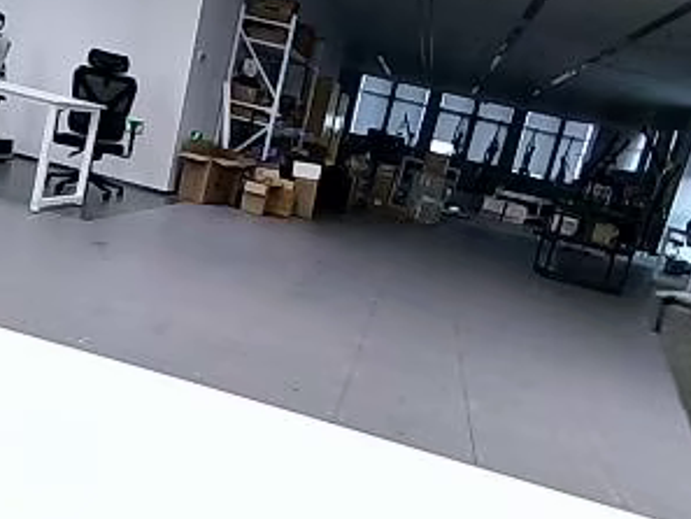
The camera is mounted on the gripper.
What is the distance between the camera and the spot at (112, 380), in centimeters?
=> That's 49.4 cm.
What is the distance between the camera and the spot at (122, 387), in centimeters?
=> That's 48.6 cm.
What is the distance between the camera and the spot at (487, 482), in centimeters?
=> That's 46.7 cm.
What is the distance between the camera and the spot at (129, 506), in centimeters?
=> That's 36.9 cm.
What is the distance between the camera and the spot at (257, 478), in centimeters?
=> That's 41.7 cm.
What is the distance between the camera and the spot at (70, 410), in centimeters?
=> That's 44.5 cm.
